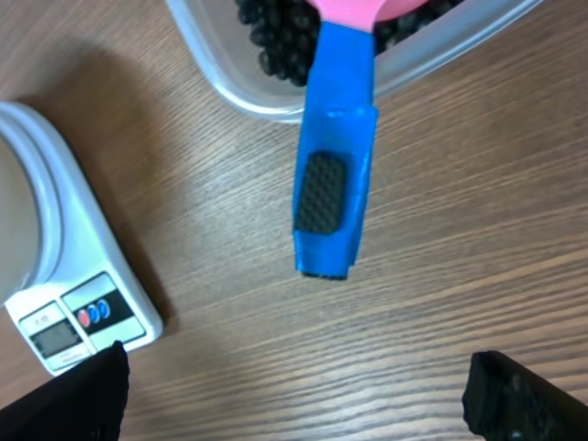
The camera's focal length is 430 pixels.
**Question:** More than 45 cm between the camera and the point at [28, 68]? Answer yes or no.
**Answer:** no

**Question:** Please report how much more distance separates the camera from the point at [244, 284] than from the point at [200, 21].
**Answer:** Roughly 11.3 cm.

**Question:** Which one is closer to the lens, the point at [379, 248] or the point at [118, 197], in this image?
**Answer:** That's the point at [379, 248].

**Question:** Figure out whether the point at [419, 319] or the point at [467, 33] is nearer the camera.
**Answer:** The nearer one is the point at [467, 33].

